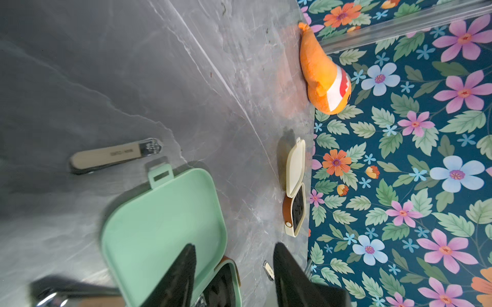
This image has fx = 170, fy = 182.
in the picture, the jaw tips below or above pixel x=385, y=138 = below
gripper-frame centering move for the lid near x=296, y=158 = right 13 centimeters, then down 8 centimeters
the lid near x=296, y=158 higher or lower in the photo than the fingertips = higher
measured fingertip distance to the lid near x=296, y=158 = 30 centimeters
